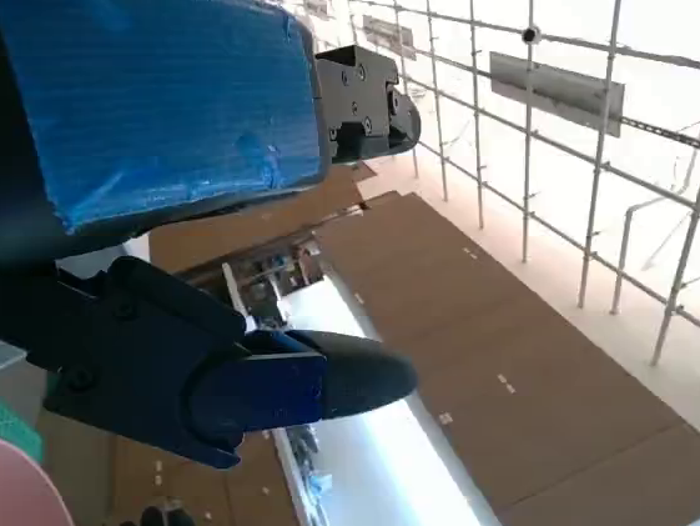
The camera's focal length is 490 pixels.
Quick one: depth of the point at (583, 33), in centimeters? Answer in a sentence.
Measured from the camera, the point at (583, 33) is 274.7 centimeters away.
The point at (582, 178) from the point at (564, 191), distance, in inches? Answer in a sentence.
A string stretched from the point at (582, 178) to the point at (564, 191) would measure 7.3 inches.
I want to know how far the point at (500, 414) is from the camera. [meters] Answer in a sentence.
Looking through the camera, the point at (500, 414) is about 2.202 meters away.
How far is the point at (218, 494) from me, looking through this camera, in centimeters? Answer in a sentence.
The camera is separated from the point at (218, 494) by 204.7 centimeters.
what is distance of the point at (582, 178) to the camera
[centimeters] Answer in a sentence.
The distance between the lens and the point at (582, 178) is 310.2 centimeters.
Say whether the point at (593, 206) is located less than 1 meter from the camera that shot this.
Nope
